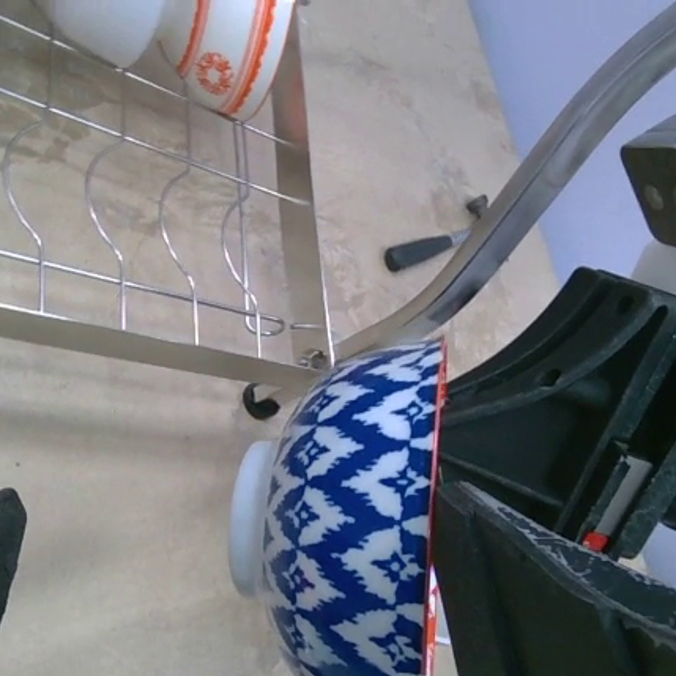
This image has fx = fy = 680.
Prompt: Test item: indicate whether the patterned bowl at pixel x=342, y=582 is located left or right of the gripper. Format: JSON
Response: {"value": "right"}

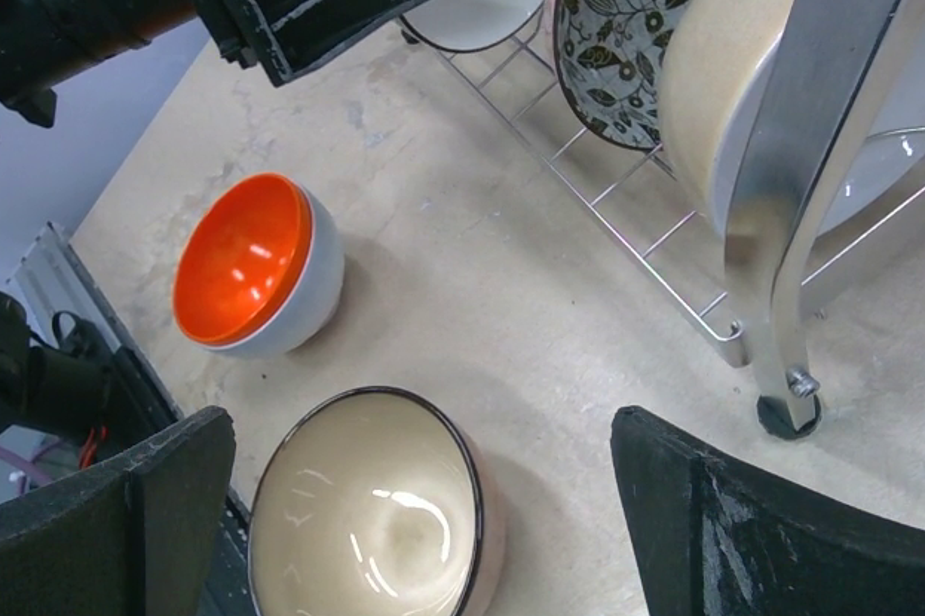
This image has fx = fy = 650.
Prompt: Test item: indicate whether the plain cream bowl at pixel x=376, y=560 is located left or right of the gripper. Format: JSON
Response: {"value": "left"}

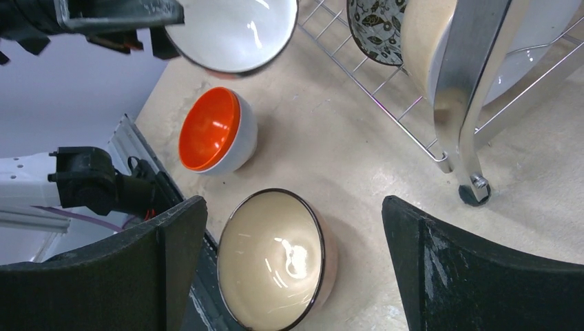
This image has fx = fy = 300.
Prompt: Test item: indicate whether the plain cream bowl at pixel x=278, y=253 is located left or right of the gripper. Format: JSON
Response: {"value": "left"}

